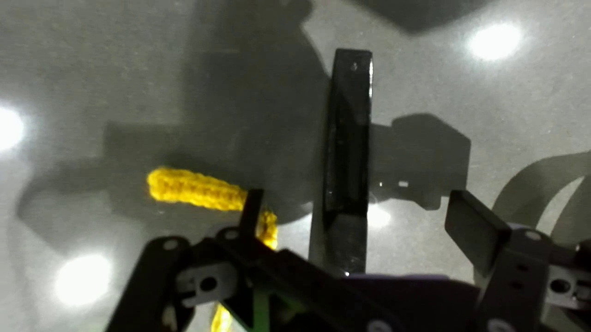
The distance between the lens and the point at <432, 295> is 0.089 meters.
The distance between the lens and the point at <52, 167> is 0.143 meters.
The distance between the lens and the long black handle at <349, 138> is 0.155 meters.
The distance between the lens and the point at <21, 315> is 0.158 meters.
The distance between the lens and the point at <348, 235> is 0.164 meters.
